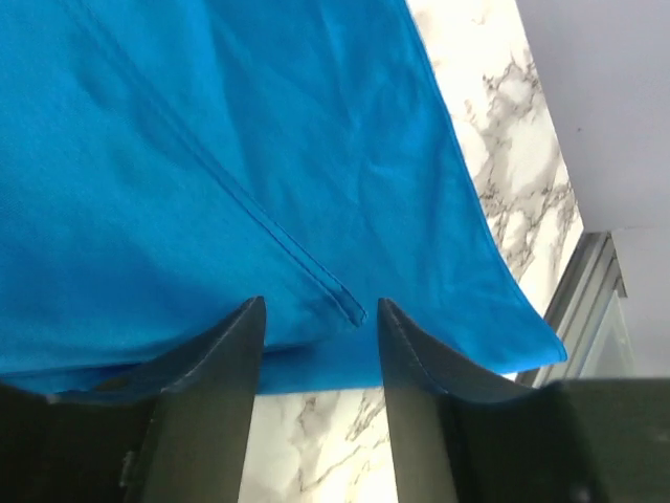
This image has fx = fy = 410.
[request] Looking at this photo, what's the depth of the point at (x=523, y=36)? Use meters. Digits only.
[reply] 0.338
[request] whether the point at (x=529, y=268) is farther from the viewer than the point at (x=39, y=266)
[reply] yes
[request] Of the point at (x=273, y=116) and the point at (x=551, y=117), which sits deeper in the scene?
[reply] point at (x=551, y=117)
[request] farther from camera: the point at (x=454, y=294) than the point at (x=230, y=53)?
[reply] yes
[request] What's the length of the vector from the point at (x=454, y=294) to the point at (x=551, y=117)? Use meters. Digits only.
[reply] 0.245
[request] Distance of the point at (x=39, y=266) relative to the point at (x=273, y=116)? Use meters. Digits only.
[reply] 0.104
